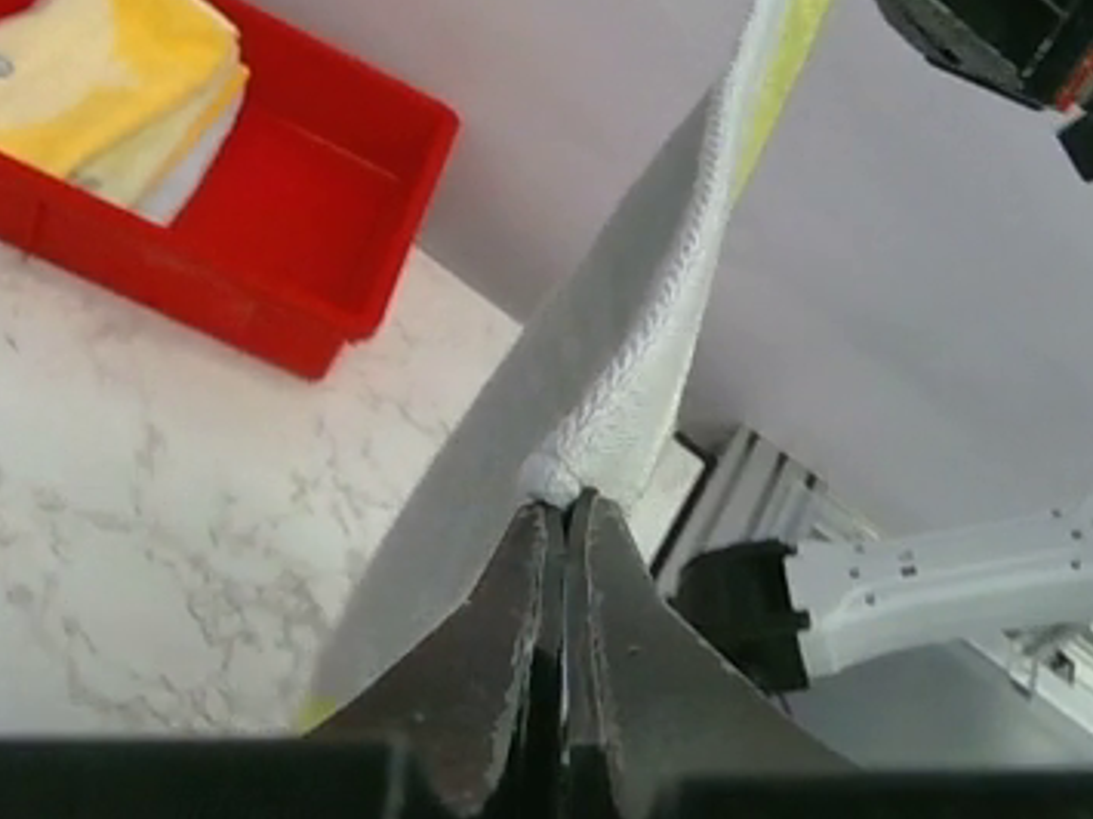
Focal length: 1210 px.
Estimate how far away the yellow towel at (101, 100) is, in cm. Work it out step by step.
Actual size ≈ 14.7 cm
Edge pixels: (19, 15), (166, 168)
Apparent size = √((166 - 19)² + (168 - 15)²) = 212 px
Distance from the camera = focal length · actual size / apparent size = 1210 · 14.7 / 212 = 83.9 cm
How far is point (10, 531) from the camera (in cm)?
64.6
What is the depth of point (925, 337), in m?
0.92
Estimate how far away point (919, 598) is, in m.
0.65
